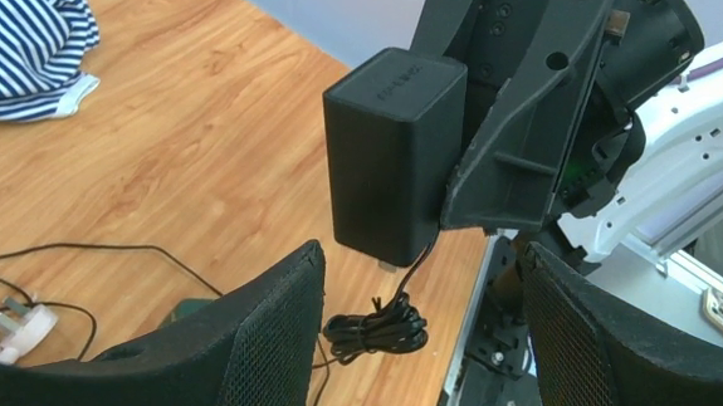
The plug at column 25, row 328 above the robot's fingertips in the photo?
No.

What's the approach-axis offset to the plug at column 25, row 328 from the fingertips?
That'd be 7.7cm.

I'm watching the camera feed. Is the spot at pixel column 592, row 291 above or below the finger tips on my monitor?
The spot at pixel column 592, row 291 appears below the finger tips in the shot.

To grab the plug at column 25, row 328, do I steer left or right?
The plug at column 25, row 328? left.

